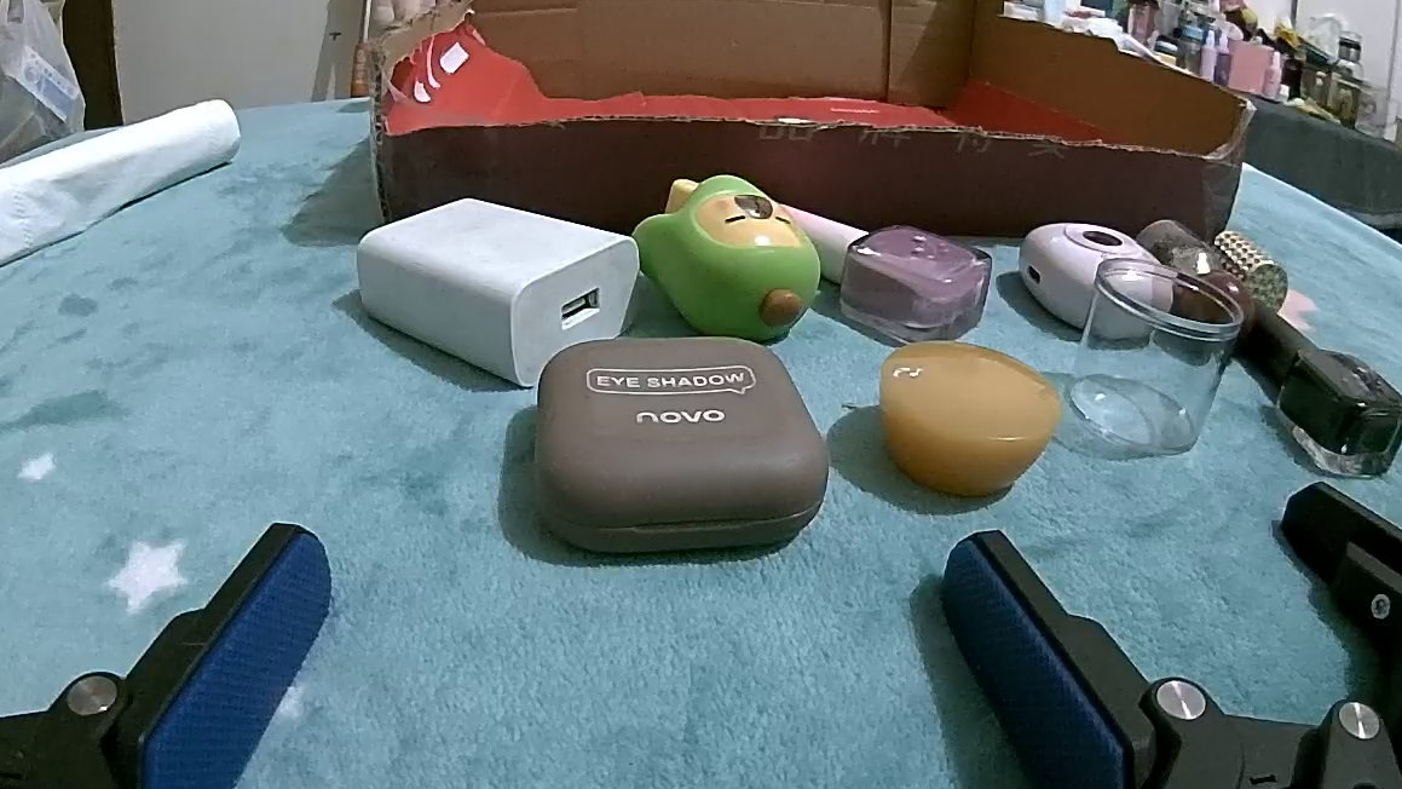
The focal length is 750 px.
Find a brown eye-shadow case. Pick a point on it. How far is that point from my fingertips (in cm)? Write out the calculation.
Where the fingertips would meet: at (630, 519), depth ≈ 13.1 cm
Brown eye-shadow case: at (676, 455), depth ≈ 11.3 cm
Forward = object depth - fingertip depth = 11.3 - 13.1 = -1.8 cm
Right of the fingertips ≈ 0.7 cm
Down from the fingertips ≈ -1.5 cm
Distance = sqrt(forward^2 + right^2 + down^2) = sqrt((-1.8)^2 + 0.7^2 + (-1.5)^2) = 2.4 cm
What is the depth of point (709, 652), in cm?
9.7
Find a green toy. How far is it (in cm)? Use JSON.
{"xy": [731, 274], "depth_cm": 16.9}
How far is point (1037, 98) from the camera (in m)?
0.398
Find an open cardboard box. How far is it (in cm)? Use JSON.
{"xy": [809, 177], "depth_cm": 23.3}
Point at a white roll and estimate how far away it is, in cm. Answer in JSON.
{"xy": [96, 183], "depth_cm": 26.5}
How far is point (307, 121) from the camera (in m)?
0.436
